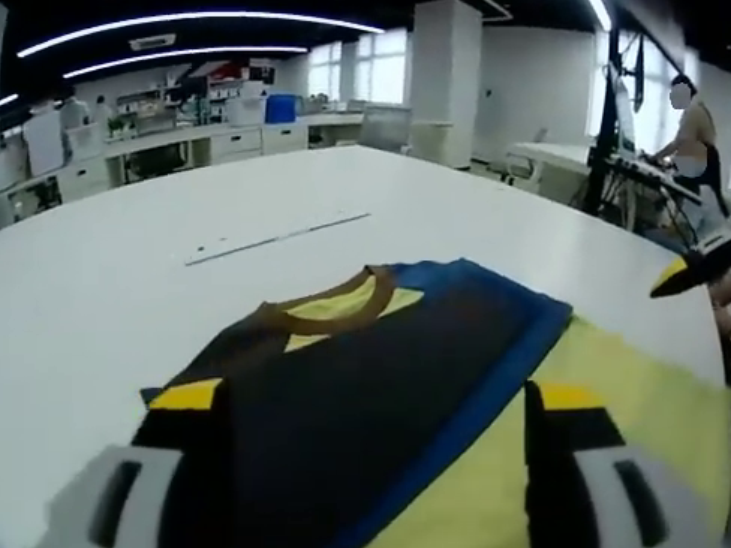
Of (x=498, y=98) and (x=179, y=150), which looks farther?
(x=498, y=98)

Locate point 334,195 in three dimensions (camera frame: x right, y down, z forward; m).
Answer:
(-0.059, -0.149, 0.589)

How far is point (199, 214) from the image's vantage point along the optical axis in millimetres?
499

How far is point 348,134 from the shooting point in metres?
2.92

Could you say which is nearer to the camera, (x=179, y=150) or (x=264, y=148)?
(x=264, y=148)

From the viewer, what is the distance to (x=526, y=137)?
3.86 meters

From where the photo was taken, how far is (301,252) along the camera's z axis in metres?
0.39

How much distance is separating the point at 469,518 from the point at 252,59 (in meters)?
7.23

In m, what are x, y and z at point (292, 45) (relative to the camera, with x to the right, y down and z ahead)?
(-1.537, -4.656, 5.154)

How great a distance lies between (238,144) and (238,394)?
7.398 feet

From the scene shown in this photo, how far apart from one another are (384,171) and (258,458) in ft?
2.41

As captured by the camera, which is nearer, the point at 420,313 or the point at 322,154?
the point at 420,313

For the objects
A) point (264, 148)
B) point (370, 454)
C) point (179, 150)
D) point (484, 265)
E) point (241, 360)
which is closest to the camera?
point (370, 454)

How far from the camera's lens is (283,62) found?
5574 millimetres

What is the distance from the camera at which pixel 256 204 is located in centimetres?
54.0

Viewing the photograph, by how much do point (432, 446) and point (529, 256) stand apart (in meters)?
0.33

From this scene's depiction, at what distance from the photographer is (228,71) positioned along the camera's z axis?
16.513 feet

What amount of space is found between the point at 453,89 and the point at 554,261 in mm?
3991

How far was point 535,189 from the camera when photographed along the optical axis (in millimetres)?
2136

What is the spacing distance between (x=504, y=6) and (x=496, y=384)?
4961mm

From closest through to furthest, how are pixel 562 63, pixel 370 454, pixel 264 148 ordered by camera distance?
pixel 370 454, pixel 264 148, pixel 562 63

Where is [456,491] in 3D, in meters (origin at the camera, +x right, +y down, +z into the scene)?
(0.050, 0.125, 0.144)

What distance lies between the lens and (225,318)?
0.903 feet
